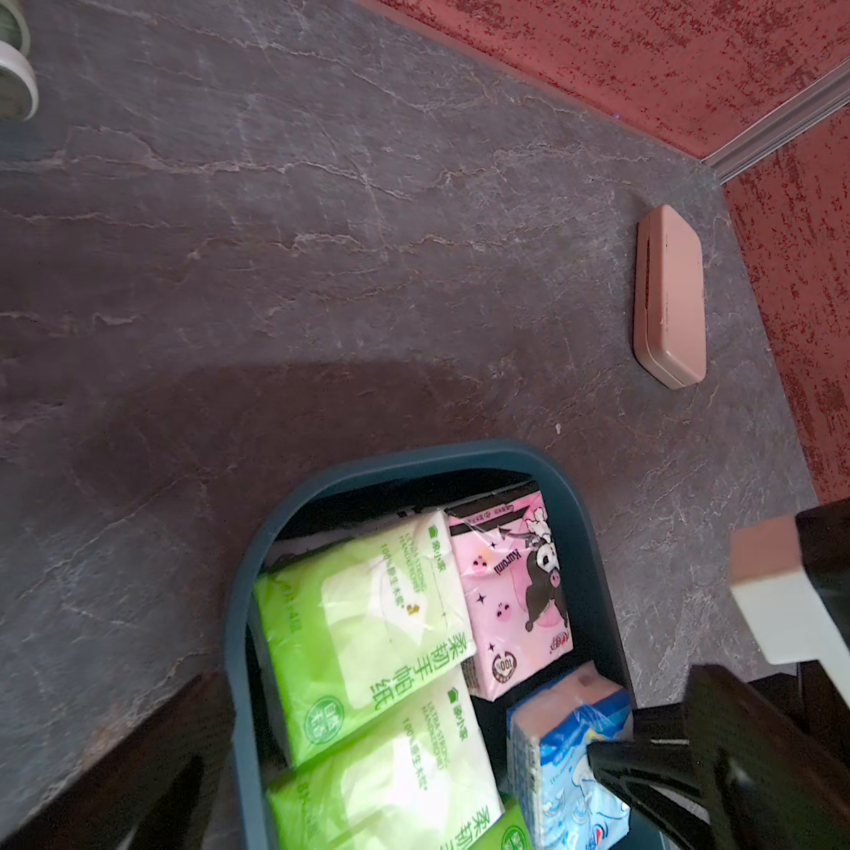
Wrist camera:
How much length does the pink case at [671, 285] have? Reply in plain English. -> Best guess, 16.6 cm.
